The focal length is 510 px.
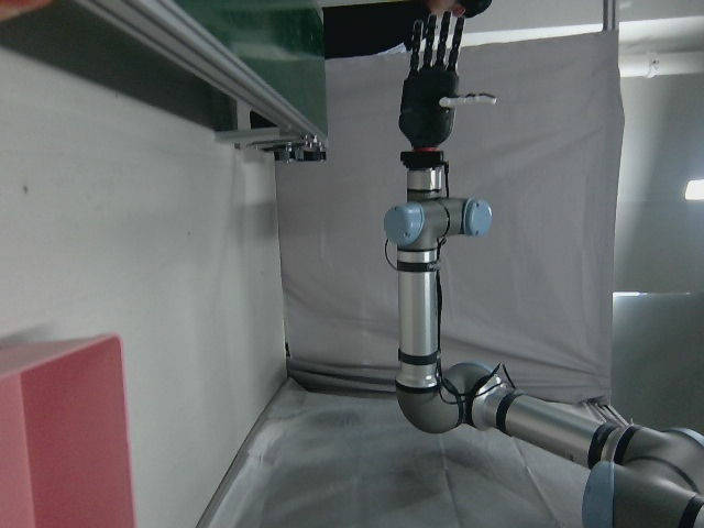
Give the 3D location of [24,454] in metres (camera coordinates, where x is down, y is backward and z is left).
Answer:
(0.169, -0.446, 0.291)

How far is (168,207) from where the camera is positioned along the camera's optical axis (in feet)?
2.41

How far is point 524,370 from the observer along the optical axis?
4.056 ft

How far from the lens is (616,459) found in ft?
2.58

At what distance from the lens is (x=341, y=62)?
1.35 metres

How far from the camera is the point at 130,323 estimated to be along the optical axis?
0.63m

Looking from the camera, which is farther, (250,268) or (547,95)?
(547,95)

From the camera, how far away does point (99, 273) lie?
0.57 meters

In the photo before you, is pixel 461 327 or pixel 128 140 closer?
pixel 128 140

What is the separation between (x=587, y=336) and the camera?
1.25 m

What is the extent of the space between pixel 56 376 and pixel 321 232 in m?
0.97

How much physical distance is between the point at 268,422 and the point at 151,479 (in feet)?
1.44

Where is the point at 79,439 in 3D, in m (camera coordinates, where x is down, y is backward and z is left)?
(0.156, -0.448, 0.242)

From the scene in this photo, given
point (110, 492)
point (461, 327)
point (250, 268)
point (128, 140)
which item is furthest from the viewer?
point (461, 327)

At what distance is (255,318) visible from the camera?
115.0 cm

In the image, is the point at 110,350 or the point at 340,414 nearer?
the point at 110,350

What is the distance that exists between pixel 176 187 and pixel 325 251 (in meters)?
0.65

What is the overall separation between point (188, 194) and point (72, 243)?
0.29 meters

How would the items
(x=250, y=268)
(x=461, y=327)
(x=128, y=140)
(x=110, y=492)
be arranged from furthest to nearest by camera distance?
(x=461, y=327)
(x=250, y=268)
(x=128, y=140)
(x=110, y=492)

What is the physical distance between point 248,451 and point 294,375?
13.97 inches

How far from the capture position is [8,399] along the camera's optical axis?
43.2 cm

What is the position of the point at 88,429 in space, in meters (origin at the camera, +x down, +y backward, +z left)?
(0.147, -0.448, 0.235)

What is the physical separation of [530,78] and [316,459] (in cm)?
107.7
